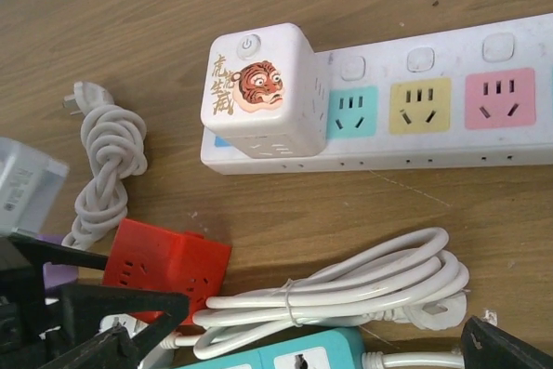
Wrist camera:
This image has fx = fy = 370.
<question>Taking image rows numbered from the bottom, is the row of the white cube seen at (265, 98) minus the row of the red cube plug positive or negative?</question>
<answer>Positive</answer>
<question>To slide the red cube plug away from the white cube seen at (265, 98), which way should I push it, left or right, from the camera's view?</question>
<answer>Left</answer>
<question>When the gripper slides sideways to push the red cube plug, which side of the gripper leads, left or right, from the camera's view?</question>
<answer>Left</answer>
<question>If the gripper moved sideways into the long white power strip, which side of the gripper, left or right, would trail behind the contact, as the camera sees it?</question>
<answer>Left</answer>
<question>Between the claim that the white cube seen at (265, 98) is further left than the long white power strip and the claim that the long white power strip is further left than the white cube seen at (265, 98), which is correct, the second claim or the first claim?</question>
<answer>The first claim</answer>
<question>Does a band rising from the image's bottom edge touch the red cube plug before it touches the white cube seen at (265, 98)?</question>
<answer>Yes</answer>
